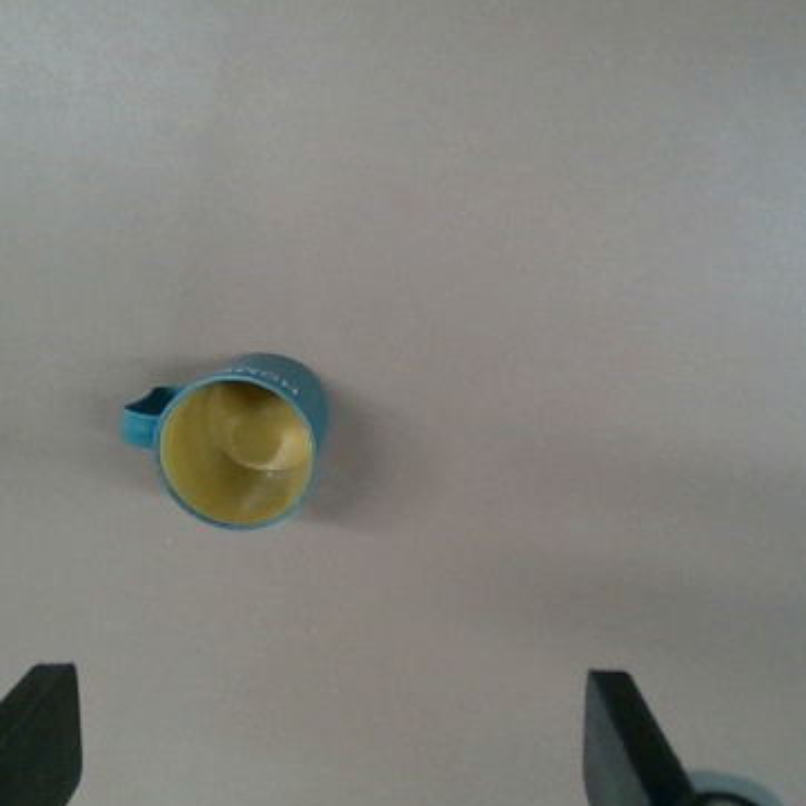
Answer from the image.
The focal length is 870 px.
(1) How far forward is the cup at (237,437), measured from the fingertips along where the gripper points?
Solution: 36.3 cm forward.
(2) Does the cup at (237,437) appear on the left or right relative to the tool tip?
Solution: Left, that's it.
